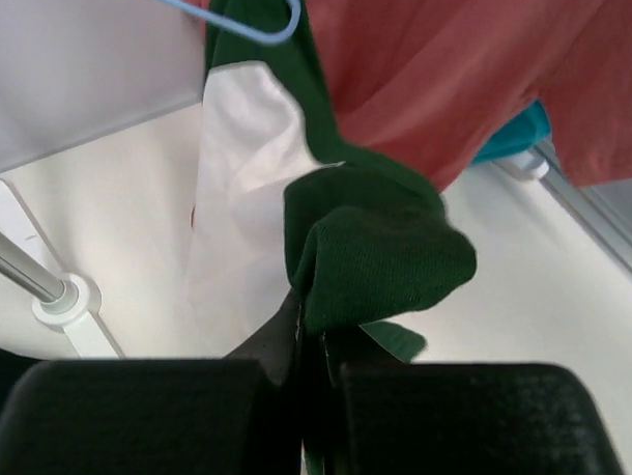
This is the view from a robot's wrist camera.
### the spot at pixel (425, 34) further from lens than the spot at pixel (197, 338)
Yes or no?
no

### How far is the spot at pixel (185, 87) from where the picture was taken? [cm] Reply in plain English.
55.7 centimeters from the camera.

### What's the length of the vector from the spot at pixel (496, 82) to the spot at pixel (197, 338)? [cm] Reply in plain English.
Around 36.3 centimeters, point to point.

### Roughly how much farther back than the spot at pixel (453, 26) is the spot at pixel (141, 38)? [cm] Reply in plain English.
16.9 centimeters, approximately.

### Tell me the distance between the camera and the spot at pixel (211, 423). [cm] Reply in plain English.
3.2 centimeters.

